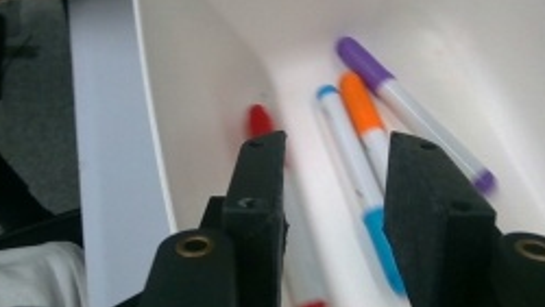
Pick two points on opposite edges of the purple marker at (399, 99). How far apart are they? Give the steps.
Physical size ≈ 13.2 cm
Edges: (339, 41), (492, 191)
Size in the image = √((492 - 339)² + (191 - 41)²) = 214 px
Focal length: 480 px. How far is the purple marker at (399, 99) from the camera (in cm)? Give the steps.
Depth = focal length · physical size / size in the image = 480 · 13.2 / 214 = 29.6 cm
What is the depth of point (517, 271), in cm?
6.5
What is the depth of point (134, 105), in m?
0.337
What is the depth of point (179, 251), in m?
0.069
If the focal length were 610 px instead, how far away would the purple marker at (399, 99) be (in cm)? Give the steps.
Depth = focal length · physical size / size in the image = 610 · 13.2 / 214 = 37.6 cm
